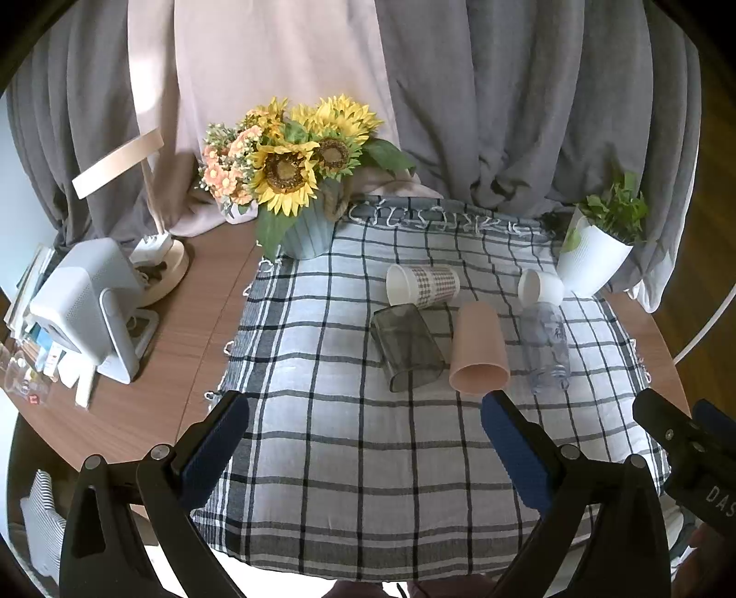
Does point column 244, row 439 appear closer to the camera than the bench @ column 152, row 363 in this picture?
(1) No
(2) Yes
2

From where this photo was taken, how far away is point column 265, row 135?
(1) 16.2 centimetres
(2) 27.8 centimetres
2

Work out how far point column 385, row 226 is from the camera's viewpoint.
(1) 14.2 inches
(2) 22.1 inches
2

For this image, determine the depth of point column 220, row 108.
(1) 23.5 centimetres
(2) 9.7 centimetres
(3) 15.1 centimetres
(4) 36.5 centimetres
4

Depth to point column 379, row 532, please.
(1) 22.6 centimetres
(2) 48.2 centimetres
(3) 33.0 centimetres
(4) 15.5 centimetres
1

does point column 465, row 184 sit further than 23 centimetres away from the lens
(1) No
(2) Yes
2

